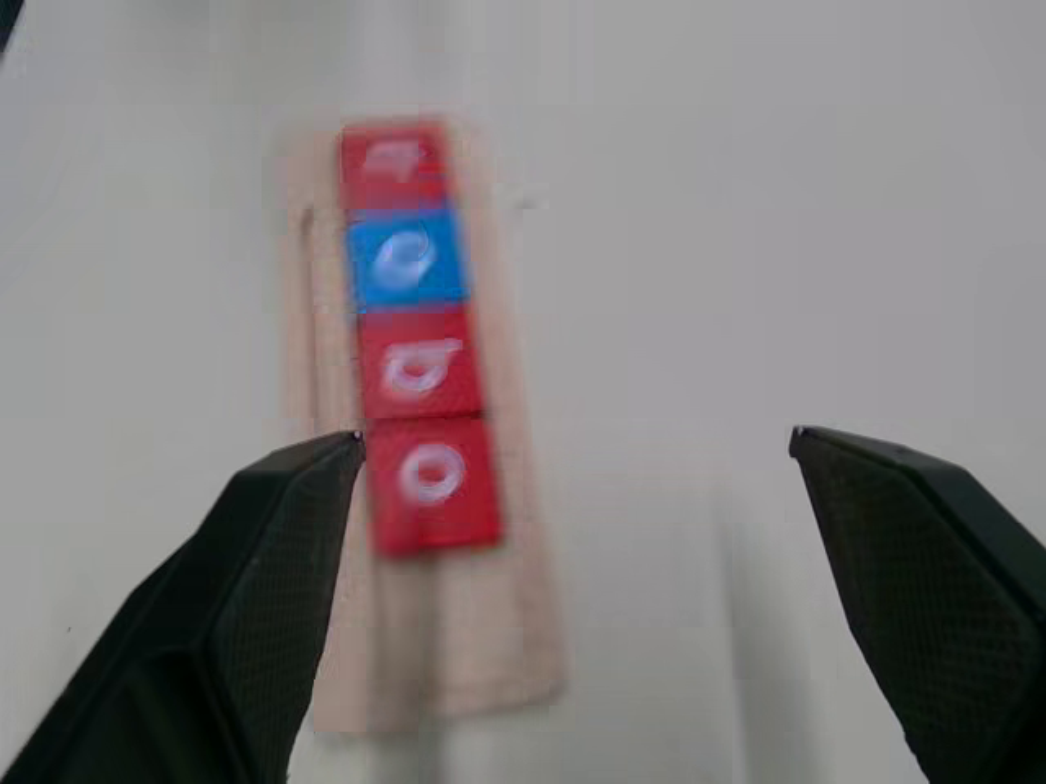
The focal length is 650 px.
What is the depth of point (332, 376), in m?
0.162
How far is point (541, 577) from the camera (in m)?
0.153
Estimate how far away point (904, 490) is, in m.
0.074
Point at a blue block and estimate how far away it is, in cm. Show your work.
Location: (404, 253)
Edge pixels: (350, 263), (460, 252)
Size in pixels = √((460 − 350)² + (263 − 252)²) = 111 px
True size ≈ 3.0 cm
Depth = focal length × true size ÷ size in pixels = 650 × 3.0 ÷ 111 = 17.6 cm
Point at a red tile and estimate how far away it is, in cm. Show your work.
Location: (430, 469)
Edge pixels: (426, 420), (439, 548)
Size in pixels = √((439 − 426)² + (548 − 420)²) = 129 px
True size ≈ 3.1 cm
Depth = focal length × true size ÷ size in pixels = 650 × 3.1 ÷ 129 = 15.6 cm
